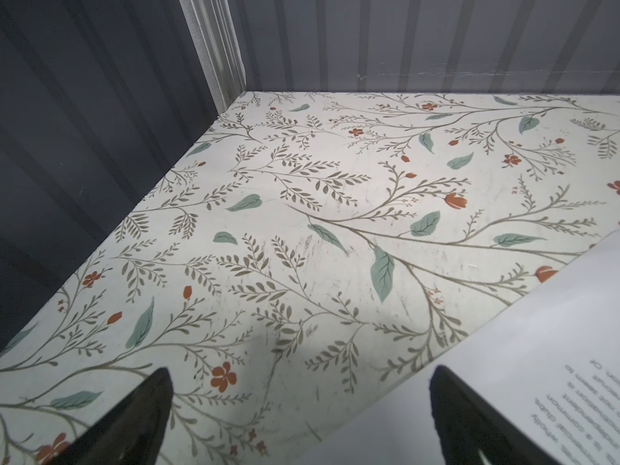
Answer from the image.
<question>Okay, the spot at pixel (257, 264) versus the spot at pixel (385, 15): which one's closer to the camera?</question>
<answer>the spot at pixel (257, 264)</answer>
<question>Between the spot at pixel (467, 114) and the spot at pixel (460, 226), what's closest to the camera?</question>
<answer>the spot at pixel (460, 226)</answer>
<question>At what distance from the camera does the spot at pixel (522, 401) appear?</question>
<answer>12.5 centimeters</answer>
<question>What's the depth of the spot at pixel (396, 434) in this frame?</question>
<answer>12.1 centimeters</answer>
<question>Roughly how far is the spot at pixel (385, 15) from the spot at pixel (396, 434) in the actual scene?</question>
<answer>39.6 centimeters</answer>
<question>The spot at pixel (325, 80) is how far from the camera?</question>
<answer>39.7 centimeters</answer>
